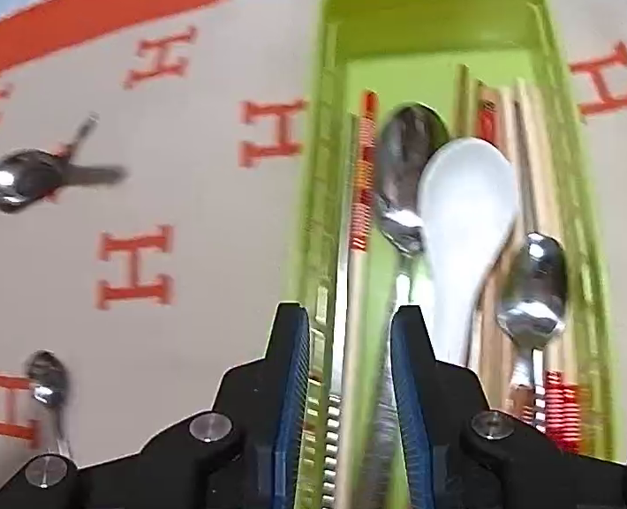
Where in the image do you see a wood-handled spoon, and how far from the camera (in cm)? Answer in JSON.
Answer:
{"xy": [535, 293], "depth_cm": 19.9}

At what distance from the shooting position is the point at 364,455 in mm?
210

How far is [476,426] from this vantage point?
0.080 meters

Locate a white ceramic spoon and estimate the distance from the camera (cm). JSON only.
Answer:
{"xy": [464, 222], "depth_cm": 21.6}

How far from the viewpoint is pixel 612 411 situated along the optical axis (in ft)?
0.507

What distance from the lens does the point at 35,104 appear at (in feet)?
1.182

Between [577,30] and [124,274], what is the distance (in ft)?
0.933

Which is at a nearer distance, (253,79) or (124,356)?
(124,356)

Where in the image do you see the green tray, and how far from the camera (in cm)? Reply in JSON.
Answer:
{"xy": [334, 46], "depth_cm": 26.0}

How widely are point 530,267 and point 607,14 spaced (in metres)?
0.170

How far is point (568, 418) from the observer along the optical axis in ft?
0.624

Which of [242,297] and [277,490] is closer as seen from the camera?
[277,490]

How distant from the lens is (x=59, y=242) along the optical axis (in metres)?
0.300

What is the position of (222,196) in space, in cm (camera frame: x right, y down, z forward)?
(-4.8, -3.0, 28.1)

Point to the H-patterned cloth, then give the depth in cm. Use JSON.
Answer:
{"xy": [191, 346], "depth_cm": 25.3}

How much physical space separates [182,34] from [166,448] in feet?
1.072

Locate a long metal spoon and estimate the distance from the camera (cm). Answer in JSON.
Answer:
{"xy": [407, 169], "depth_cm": 22.9}

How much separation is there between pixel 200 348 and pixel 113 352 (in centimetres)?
5.0

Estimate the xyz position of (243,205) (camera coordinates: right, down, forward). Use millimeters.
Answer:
(-36, -24, 275)

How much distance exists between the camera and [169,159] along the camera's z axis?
30.0 cm

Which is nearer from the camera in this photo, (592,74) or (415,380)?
(415,380)

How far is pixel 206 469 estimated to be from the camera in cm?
7.5
